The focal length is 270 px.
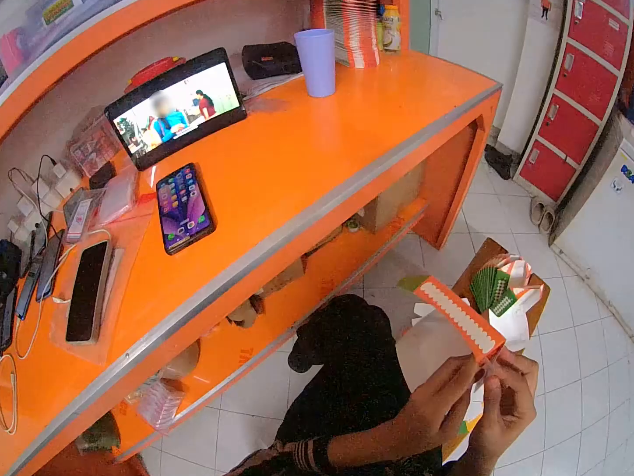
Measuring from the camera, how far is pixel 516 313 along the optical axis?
0.55 meters

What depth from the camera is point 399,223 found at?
111.9 centimetres

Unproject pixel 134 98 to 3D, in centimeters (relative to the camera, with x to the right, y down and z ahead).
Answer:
(-32.9, -25.9, 35.6)

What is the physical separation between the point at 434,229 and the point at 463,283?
21.36 inches

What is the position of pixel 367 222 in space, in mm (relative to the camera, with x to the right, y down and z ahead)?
(206, -65, 1092)

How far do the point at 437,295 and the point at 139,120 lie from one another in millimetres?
582

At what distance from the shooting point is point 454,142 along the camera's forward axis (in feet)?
3.12

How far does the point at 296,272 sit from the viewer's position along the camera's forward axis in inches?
39.36

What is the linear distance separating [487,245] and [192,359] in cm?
106.5

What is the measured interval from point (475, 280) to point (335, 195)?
0.52 meters

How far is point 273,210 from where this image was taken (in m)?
0.48

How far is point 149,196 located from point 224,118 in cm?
21.2

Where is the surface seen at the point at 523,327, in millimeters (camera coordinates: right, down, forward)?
(558, 232, 534)

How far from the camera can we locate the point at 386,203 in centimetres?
106.3

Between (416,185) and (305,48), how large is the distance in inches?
30.82

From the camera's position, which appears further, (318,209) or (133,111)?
(133,111)

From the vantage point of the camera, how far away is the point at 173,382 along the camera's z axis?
0.77 metres

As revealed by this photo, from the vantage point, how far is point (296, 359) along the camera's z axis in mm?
738

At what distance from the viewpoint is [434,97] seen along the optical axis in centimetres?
104.9
